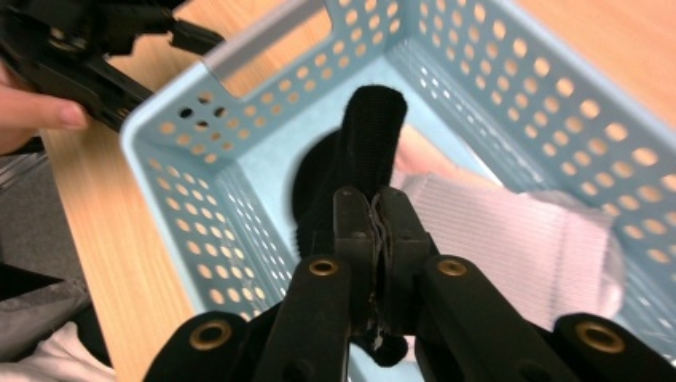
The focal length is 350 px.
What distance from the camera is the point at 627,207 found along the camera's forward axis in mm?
174

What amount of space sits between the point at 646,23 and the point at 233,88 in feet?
1.00

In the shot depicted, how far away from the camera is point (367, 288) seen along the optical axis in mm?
80

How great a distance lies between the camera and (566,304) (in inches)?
6.88

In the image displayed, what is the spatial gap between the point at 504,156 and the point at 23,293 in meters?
0.52

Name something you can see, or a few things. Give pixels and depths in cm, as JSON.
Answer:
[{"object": "basket", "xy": [550, 88], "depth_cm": 17.1}]

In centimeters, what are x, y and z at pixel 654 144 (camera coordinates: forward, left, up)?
(14.0, -12.9, 1.9)

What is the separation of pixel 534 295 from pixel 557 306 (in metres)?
0.01

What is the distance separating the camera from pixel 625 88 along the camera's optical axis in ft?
0.74

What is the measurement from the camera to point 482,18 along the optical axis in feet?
0.61

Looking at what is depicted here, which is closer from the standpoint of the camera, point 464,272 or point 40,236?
point 464,272

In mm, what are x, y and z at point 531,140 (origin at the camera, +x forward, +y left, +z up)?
(210, -118, 30)

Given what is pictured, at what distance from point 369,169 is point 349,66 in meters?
0.16

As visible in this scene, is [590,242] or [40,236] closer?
[590,242]

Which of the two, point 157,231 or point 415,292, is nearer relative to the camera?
point 415,292

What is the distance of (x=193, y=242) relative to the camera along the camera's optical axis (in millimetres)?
188

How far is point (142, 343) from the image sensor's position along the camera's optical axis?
0.25 meters

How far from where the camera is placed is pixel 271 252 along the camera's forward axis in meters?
0.24
